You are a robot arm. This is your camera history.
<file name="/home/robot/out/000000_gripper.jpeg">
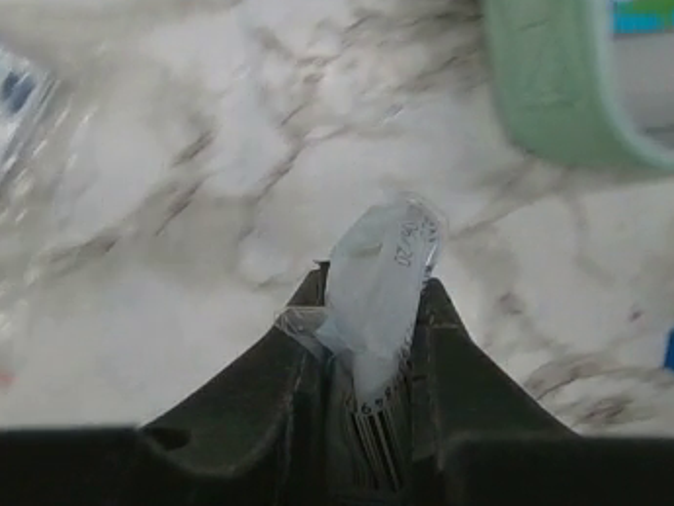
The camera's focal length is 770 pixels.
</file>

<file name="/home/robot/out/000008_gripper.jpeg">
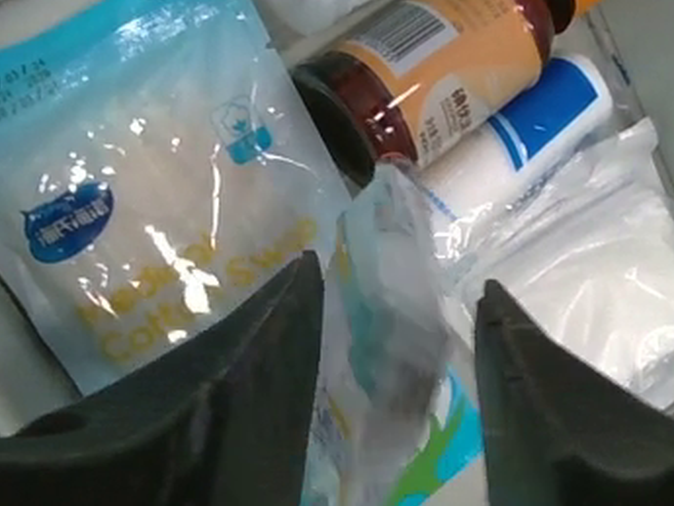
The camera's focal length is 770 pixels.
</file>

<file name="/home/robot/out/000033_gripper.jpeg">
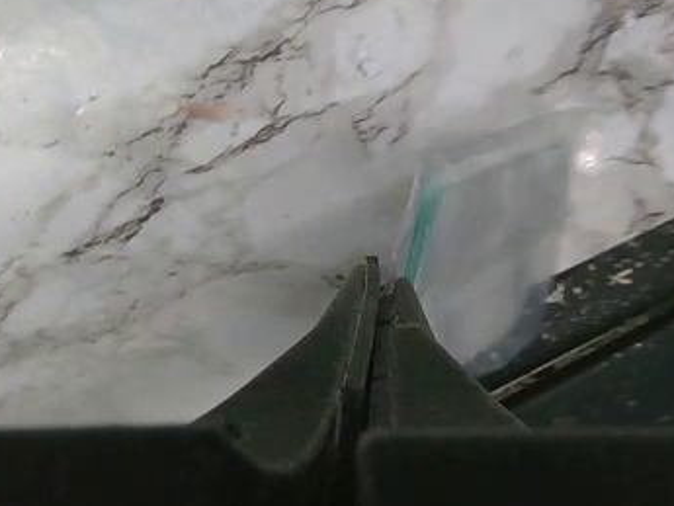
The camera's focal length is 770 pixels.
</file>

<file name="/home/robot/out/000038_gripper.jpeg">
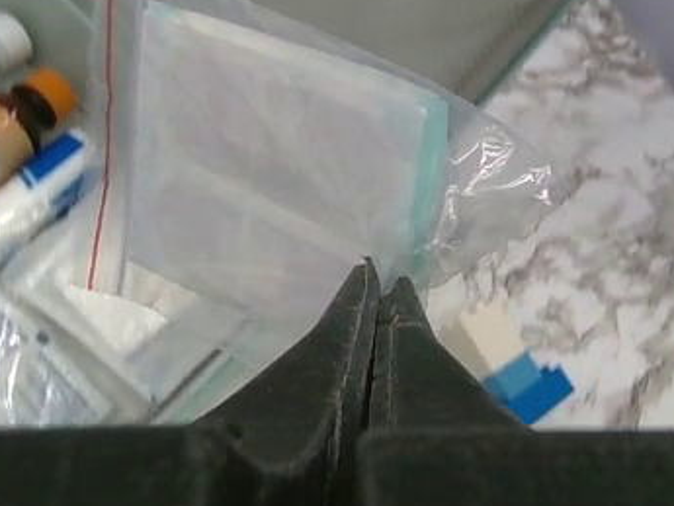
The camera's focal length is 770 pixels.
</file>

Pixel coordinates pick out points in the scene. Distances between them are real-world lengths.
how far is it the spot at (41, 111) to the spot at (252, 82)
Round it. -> 30 centimeters
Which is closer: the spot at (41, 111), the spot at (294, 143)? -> The spot at (294, 143)
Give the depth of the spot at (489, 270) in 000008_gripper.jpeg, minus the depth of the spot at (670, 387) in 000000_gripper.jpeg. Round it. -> -12 centimeters
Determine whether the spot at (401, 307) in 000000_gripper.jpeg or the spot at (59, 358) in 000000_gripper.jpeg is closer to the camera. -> The spot at (401, 307) in 000000_gripper.jpeg
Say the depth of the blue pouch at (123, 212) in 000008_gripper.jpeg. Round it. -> 21 centimeters
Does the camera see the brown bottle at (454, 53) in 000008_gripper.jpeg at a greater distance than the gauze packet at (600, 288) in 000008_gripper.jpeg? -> No
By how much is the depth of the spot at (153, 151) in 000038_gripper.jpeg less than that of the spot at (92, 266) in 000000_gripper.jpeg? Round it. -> 11 centimeters
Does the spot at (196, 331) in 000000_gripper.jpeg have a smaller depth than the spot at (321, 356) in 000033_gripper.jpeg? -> No
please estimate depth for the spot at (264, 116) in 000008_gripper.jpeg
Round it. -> 22 centimeters
